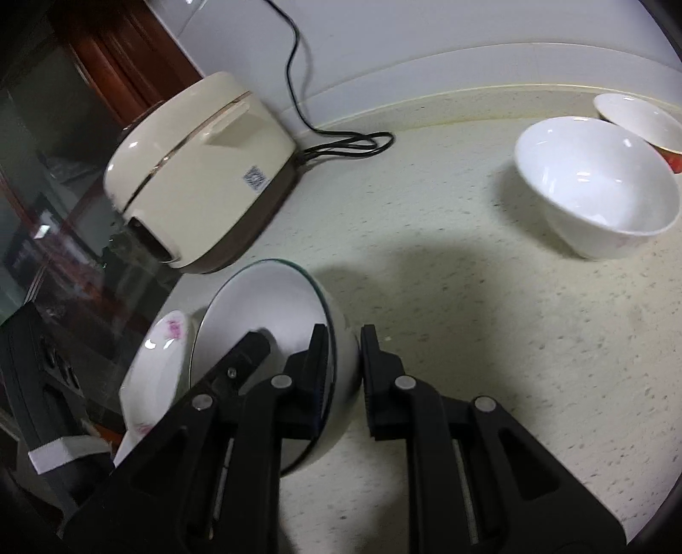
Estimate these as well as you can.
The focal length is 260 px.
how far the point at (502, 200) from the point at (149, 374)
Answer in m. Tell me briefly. Best guess: 0.384 meters.
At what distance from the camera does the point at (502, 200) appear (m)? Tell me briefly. I'd estimate 0.168 meters.
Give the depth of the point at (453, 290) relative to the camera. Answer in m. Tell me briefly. The depth is 0.148 meters.
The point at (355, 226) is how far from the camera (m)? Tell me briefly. Roughly 0.233 meters from the viewpoint.
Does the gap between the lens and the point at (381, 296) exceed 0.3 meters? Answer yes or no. No.
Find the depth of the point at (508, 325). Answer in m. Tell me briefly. I'd say 0.119 meters.
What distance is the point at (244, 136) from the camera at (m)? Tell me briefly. I'd estimate 0.263 meters.
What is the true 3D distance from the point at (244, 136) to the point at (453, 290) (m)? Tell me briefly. Just about 0.275 meters.
